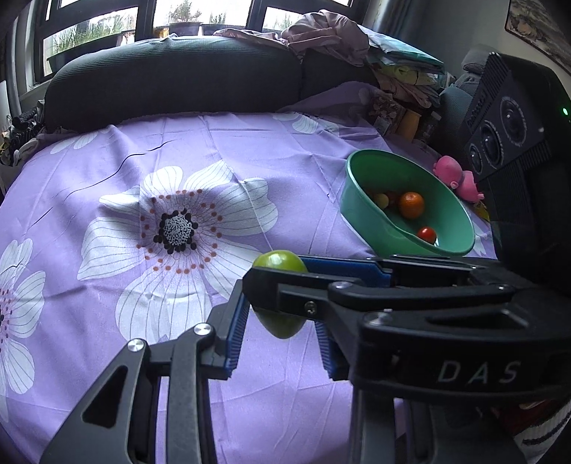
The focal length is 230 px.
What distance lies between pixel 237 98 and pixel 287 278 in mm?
571

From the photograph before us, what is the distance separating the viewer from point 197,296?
198 mm

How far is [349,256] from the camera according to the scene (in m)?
0.225

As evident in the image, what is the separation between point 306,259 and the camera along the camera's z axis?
0.419 feet

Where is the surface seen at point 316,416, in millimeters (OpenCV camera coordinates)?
(23, 137, 126)

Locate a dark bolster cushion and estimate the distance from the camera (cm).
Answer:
(170, 75), 40.7 cm

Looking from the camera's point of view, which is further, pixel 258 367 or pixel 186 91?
pixel 186 91

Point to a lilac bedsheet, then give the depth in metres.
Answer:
(245, 143), 0.396 metres

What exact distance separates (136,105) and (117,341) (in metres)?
0.537

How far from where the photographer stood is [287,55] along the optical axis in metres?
0.504

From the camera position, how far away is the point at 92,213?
19.1cm

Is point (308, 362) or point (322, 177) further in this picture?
point (322, 177)

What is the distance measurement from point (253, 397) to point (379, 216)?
7.66 inches

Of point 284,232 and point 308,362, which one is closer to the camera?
point 308,362

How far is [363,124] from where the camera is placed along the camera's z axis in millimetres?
576

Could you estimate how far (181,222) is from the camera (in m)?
0.230

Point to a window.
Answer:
[205, 5]

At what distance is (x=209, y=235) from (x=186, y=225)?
0.093ft

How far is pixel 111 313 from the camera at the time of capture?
0.143 meters

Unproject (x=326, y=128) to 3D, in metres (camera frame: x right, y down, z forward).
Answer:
(0.093, -0.233, 0.471)
